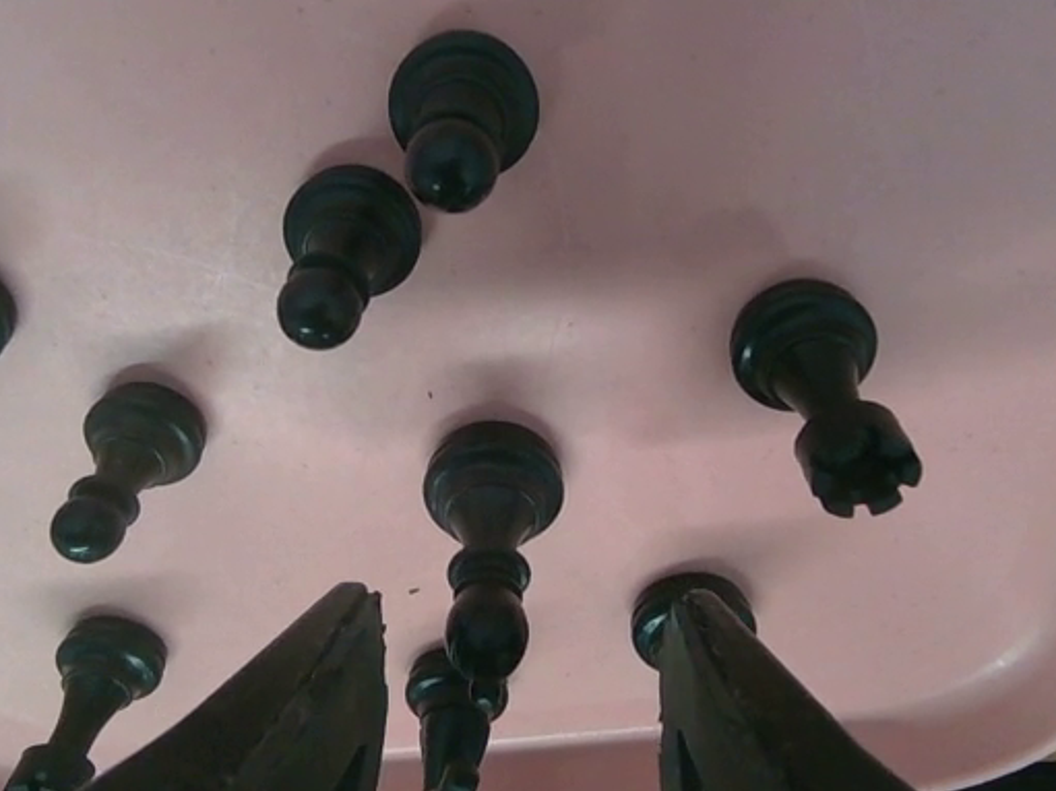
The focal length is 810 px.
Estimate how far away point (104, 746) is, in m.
0.157
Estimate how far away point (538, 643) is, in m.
0.137
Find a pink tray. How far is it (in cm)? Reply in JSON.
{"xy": [881, 75], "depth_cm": 8.6}
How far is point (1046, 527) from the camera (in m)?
0.121
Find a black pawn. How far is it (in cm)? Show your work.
Position in the image: (145, 432)
Opposite edges: (52, 531), (183, 396)
Size in pixels = √((183 - 52)² + (531 - 396)²) = 188 px
Physical size ≈ 2.3 cm
Depth = focal length × physical size / size in pixels = 810 × 2.3 / 188 = 9.9 cm
